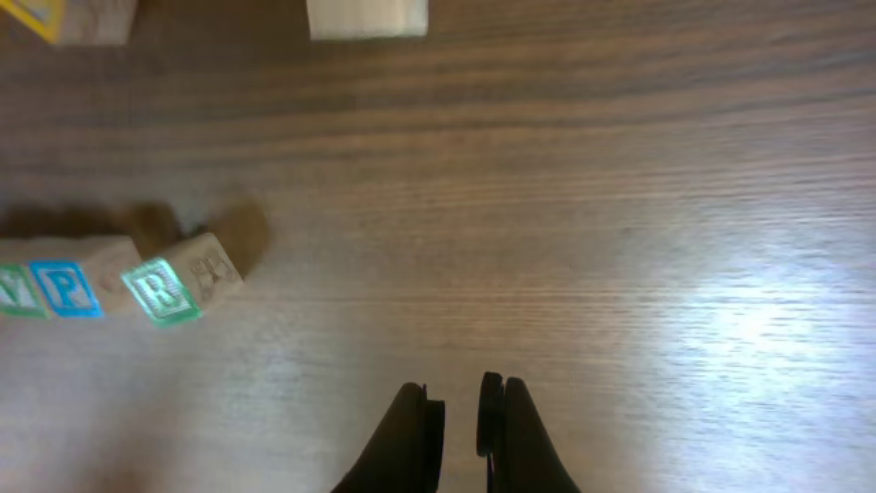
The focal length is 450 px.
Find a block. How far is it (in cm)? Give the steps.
Position in the image: (184, 281)
Endpoints: (167, 251), (202, 315)
Apparent size = √((202 - 167)² + (315 - 251)²) = 73 px
True size ≈ 3.2 cm
Distance from the camera = focal length × true size / apparent size = 450 × 3.2 / 73 = 19.7 cm
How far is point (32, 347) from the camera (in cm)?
28.5
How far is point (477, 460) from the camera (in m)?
0.24
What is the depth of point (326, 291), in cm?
21.6
